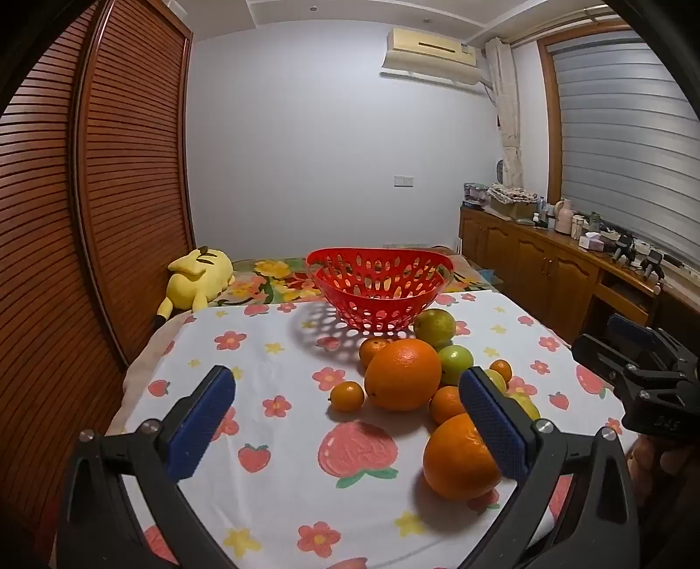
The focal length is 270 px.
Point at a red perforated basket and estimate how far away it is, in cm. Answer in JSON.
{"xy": [379, 287], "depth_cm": 54.8}
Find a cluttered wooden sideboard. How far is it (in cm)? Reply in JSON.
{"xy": [569, 263], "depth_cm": 112.5}
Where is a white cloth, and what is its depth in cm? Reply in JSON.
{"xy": [280, 438], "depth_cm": 24.5}
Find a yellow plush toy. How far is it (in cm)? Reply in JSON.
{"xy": [199, 278], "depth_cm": 93.8}
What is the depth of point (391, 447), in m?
0.237
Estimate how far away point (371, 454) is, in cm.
22.9
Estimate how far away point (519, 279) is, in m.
1.596
